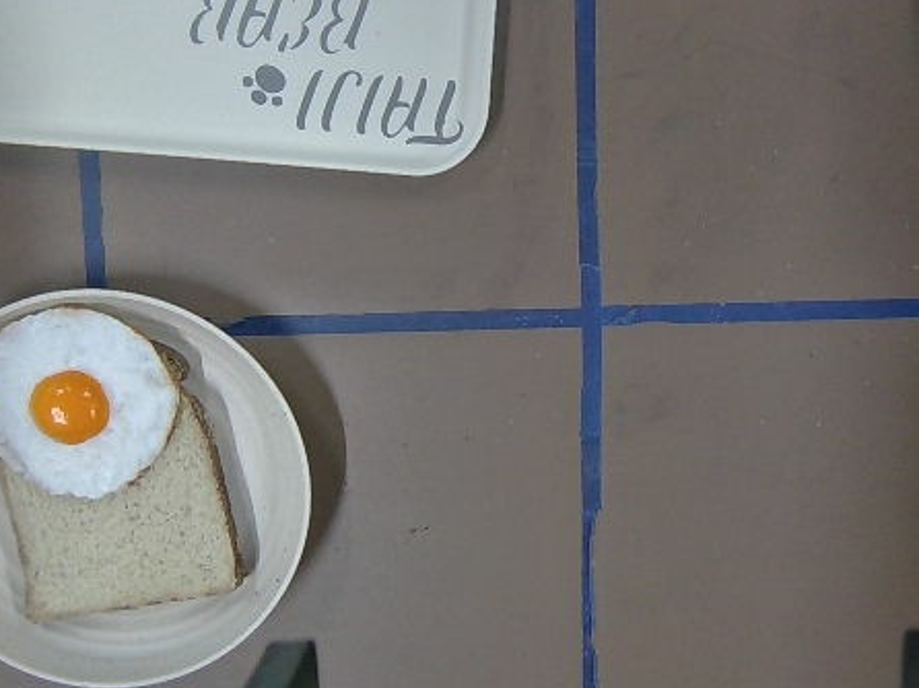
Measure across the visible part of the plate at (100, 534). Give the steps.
Real size ~ 19.7 cm
Endpoints: (100, 291), (100, 686)
Apparent size = 686 - 291 = 395 px
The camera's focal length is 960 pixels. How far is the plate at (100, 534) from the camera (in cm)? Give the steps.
Depth = focal length * real size / apparent size = 960 * 19.7 / 395 = 47.9 cm
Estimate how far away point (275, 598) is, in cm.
46.8
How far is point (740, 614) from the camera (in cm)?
50.9
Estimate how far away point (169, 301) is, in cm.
47.9
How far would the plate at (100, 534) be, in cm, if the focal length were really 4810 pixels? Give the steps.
Depth = focal length * real size / apparent size = 4810 * 19.7 / 395 = 239.9 cm
